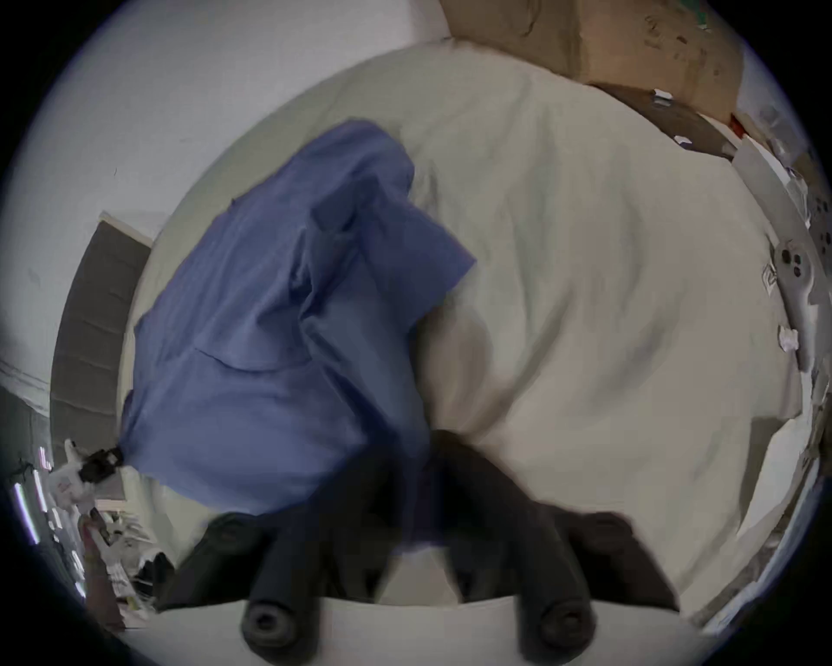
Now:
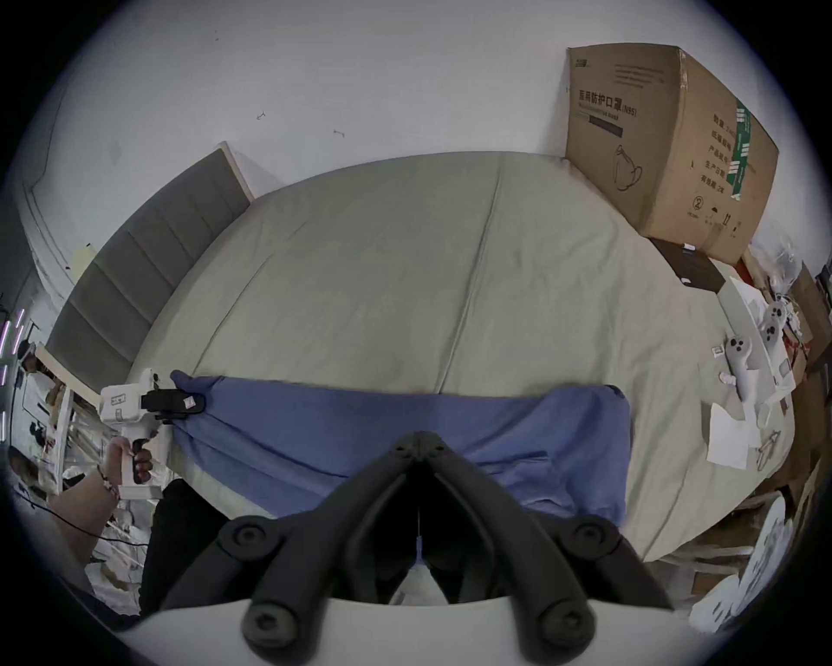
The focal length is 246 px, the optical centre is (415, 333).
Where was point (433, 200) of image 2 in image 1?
[249, 170]
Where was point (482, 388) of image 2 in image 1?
[255, 506]
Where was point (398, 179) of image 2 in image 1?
[235, 159]
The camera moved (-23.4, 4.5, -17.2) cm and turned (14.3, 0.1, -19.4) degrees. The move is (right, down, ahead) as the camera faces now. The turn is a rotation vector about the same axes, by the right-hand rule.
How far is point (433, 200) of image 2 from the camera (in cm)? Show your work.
Same point in image 1: (249, 170)
Lens distortion: too large to triangulate
Depth by eye ≈ 53.9 cm
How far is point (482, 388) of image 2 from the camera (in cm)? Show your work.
Same point in image 1: (255, 506)
Lens distortion: too large to triangulate
Depth by eye ≈ 26.8 cm
